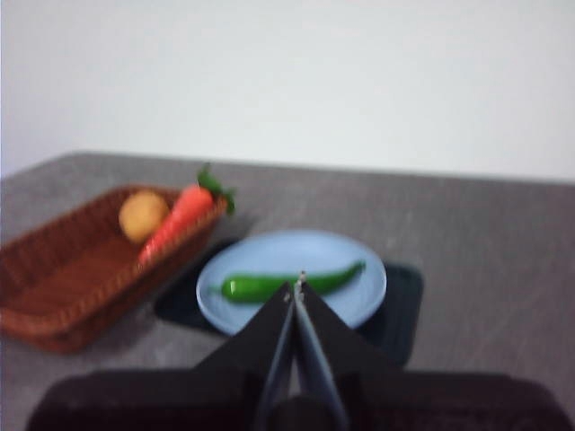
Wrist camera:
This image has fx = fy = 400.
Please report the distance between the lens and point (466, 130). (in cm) Approx. 68 centimeters.
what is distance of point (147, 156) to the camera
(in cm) Approx. 94 centimeters.
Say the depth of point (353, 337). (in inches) Approx. 4 inches.
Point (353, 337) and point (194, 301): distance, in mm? Approx. 378 millimeters.
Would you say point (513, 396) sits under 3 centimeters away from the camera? No.
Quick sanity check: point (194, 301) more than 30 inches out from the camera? No.
